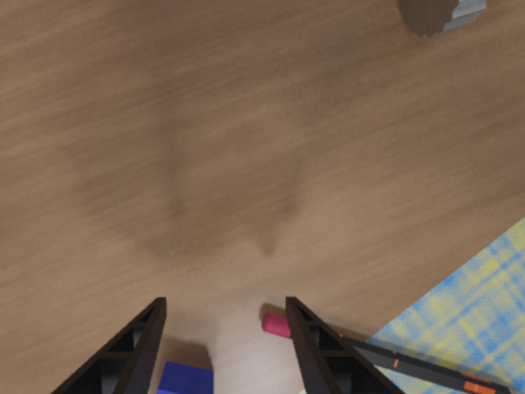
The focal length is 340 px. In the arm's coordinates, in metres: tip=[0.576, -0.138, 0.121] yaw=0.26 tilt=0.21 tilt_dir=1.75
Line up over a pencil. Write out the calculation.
Pencil: pixel (415, 367)
Where the gripper would land: (224, 284)
Gap right in the picture ≈ 0.081 m
Gap up in the picture ≈ -0.033 m
Picture right, in the arm's axes = (cos(yaw), sin(yaw)) = (cos(0.26), sin(0.26)) = (0.966, 0.257)
Picture up, in the arm's axes = (-sin(yaw), cos(yaw)) = (-0.257, 0.966)
Move = gap right × picture right + gap up × picture up = 0.081 × (0.966, 0.257) + (-0.033) × (-0.257, 0.966) = (0.087, -0.011) m
Target = tip + move = (0.576, -0.138) + (0.087, -0.011) = (0.663, -0.149) m
Length of the move = √(0.087² + (-0.011)²) = 0.088 m
Already lined up (within 0.02 m)? 0.088 ≥ 0.02, so no
